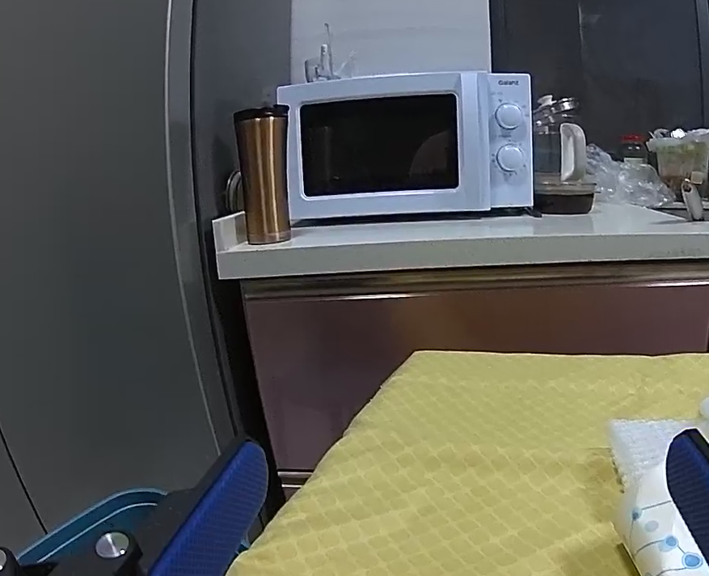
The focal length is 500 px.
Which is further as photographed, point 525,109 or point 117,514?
point 525,109

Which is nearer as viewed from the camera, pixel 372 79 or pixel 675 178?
pixel 372 79

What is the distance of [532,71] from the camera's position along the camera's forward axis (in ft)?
3.91

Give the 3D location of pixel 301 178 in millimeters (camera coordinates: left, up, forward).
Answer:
(99, 194, 875)

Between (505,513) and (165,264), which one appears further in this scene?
(165,264)

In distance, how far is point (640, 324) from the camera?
2.134 ft

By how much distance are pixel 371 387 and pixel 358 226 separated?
0.28 m

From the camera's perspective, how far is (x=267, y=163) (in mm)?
720

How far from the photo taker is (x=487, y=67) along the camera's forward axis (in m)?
1.12

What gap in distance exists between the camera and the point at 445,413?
0.37 metres

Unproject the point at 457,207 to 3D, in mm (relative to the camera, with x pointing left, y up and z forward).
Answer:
(-173, 139, 833)

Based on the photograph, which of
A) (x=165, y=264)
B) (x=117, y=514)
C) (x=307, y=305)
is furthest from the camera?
(x=307, y=305)

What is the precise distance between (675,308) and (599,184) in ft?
1.62

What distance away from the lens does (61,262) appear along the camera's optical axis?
64.9 centimetres

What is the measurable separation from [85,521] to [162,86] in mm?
497

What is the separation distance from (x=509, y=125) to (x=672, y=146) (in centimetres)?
54.6

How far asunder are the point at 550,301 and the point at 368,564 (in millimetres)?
532

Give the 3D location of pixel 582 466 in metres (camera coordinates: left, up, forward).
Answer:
(-0.140, -0.114, 0.276)

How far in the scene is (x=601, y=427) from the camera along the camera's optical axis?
0.31 meters

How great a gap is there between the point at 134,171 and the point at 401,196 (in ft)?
1.48

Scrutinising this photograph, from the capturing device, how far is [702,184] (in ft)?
3.26

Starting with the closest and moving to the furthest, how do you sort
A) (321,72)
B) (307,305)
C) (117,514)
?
(117,514)
(307,305)
(321,72)

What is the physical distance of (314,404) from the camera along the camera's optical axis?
75.7 centimetres
